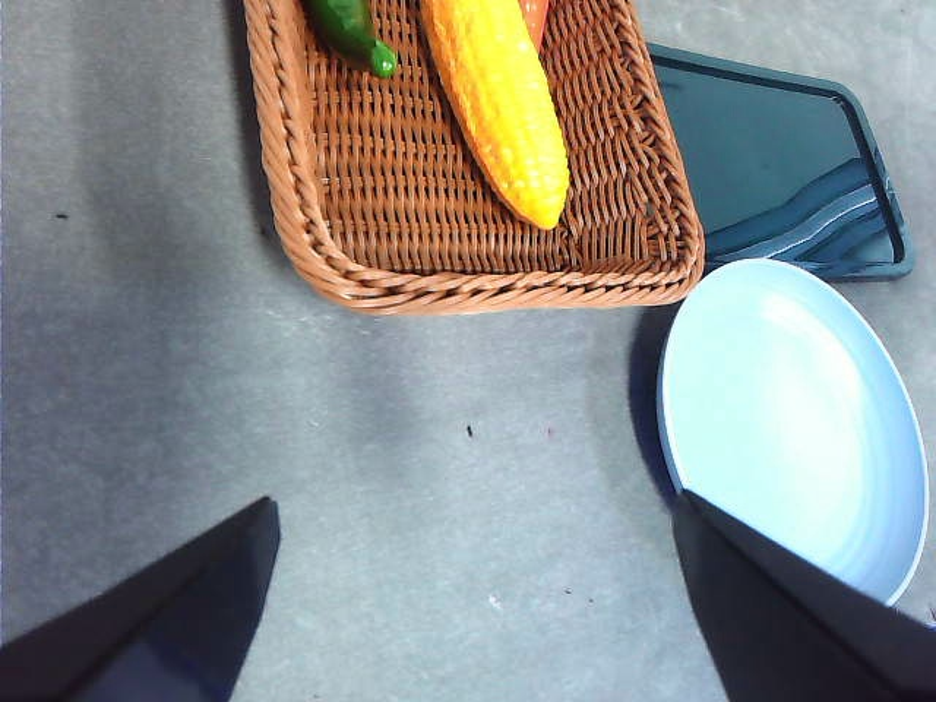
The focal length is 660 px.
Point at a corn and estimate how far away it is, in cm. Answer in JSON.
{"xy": [497, 95], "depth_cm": 30.6}
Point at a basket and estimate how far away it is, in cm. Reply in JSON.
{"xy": [440, 220], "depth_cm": 32.1}
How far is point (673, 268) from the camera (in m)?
0.31
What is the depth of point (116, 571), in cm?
23.2
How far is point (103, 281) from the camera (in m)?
0.26
